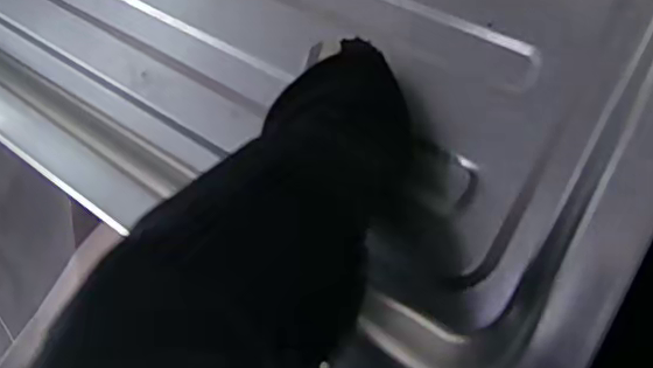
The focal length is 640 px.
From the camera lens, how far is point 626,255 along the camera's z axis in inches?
3.69

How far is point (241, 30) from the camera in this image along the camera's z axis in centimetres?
14.1

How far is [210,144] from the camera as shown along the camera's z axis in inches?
5.49

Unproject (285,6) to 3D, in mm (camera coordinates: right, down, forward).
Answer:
(-9, -38, 137)

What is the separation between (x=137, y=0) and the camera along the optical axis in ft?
0.511

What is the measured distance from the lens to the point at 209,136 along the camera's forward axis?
140 millimetres

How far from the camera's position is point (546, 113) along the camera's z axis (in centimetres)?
10.6

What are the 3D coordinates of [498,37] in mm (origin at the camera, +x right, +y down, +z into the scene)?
(32, -27, 113)

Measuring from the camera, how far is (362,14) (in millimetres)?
128

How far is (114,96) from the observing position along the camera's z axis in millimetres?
152

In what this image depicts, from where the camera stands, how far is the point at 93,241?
0.722 meters

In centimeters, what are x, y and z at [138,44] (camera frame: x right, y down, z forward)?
(-4.3, -3.3, 15.3)
